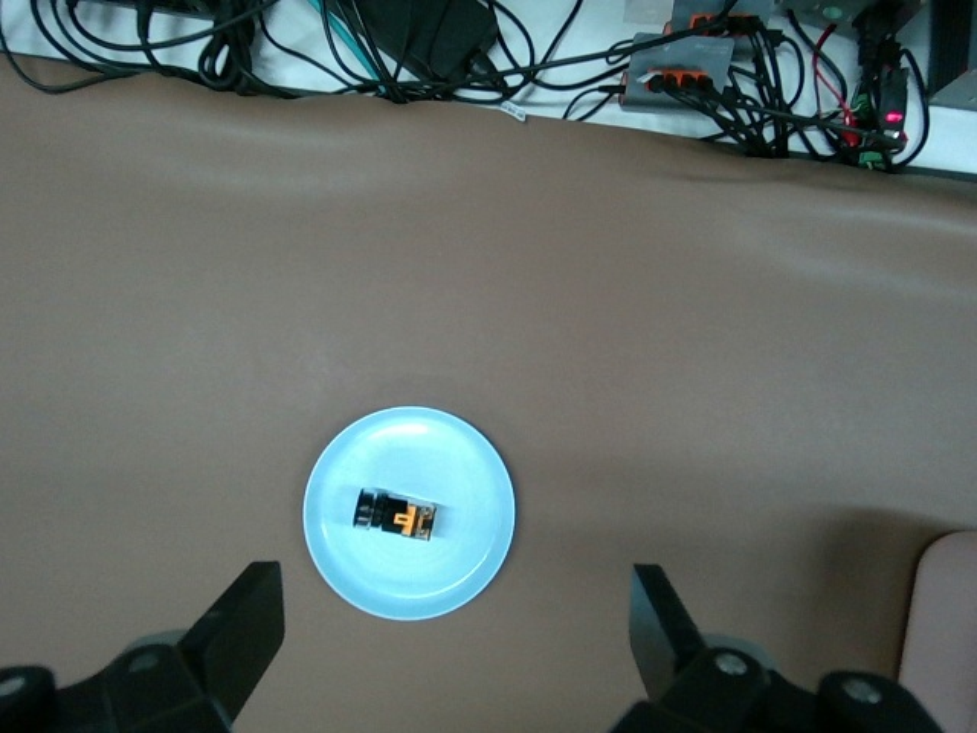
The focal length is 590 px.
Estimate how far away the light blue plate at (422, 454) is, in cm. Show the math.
Physical size ~ 18.4 cm
Opposite edges: (409, 408), (409, 619)
Size in pixels = 619 - 408 = 211 px
Distance = focal length * physical size / size in pixels = 590 * 18.4 / 211 = 51.5 cm
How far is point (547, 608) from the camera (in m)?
0.532
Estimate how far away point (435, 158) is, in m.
0.567
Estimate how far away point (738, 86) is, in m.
0.559
